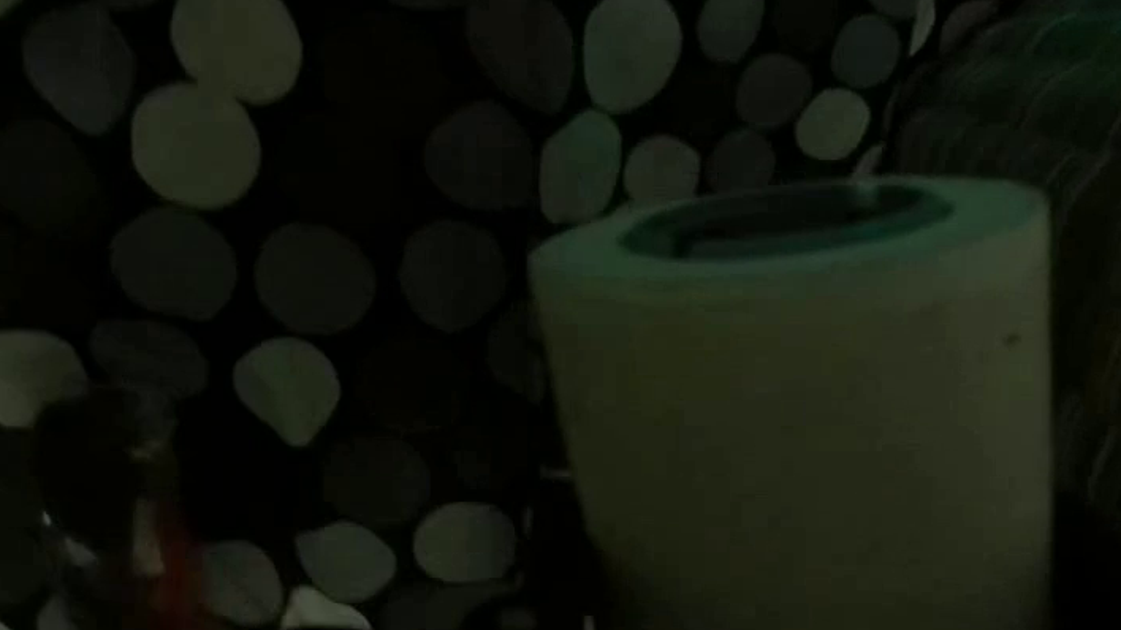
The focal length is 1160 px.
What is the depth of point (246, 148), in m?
0.39
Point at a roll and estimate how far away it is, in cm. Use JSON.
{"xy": [800, 328], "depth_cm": 12.0}
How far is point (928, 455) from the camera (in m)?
0.13
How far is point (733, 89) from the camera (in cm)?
43.3
